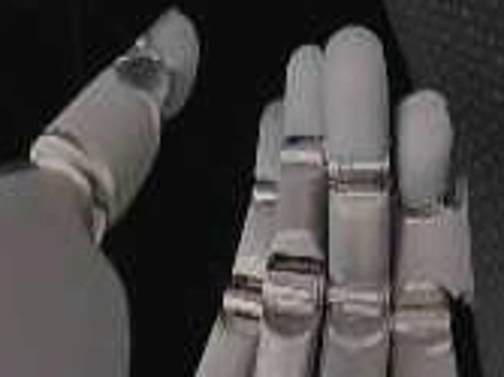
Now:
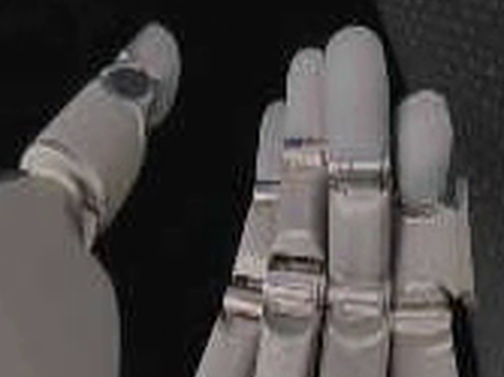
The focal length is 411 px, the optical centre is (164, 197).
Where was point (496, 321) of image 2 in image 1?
[499, 305]
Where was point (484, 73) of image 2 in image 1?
[485, 42]
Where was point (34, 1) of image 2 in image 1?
out of view
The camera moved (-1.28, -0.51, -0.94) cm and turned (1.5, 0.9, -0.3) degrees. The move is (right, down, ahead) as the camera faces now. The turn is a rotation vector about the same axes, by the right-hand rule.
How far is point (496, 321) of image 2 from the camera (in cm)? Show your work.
Same point in image 1: (499, 305)
Lens distortion: too large to triangulate
Depth by eye ≈ 21.6 cm
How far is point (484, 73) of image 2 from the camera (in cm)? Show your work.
Same point in image 1: (485, 42)
Lens distortion: too large to triangulate
Depth by eye ≈ 19.8 cm
